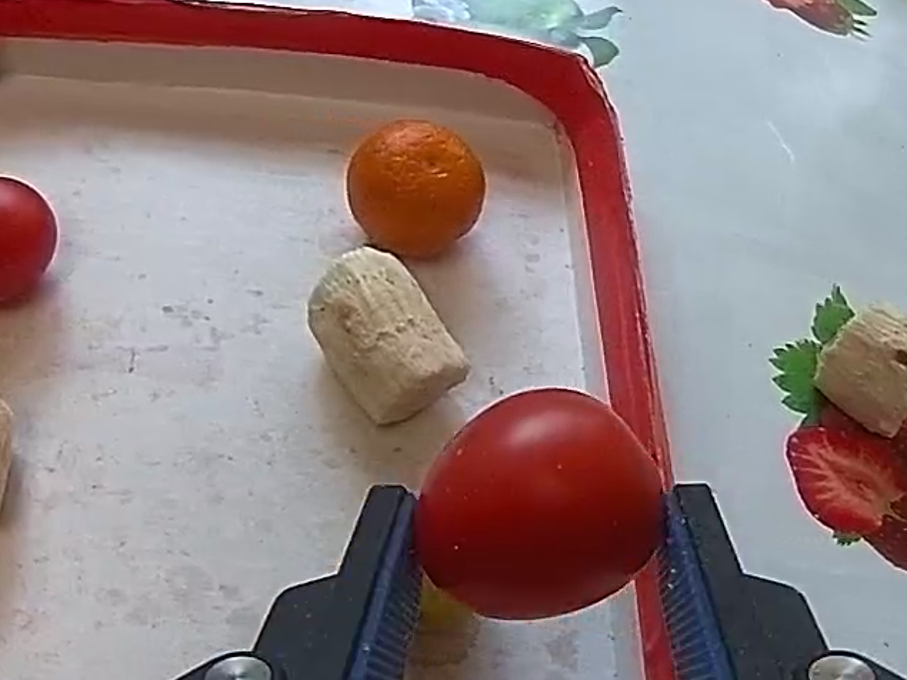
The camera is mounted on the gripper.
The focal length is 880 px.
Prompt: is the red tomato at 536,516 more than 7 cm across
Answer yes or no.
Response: no

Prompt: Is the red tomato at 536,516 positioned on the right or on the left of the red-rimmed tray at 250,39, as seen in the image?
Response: right

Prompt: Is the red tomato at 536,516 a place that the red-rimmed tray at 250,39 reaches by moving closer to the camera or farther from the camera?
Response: closer

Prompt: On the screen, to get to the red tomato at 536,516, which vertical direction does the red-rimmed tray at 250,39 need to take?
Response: down

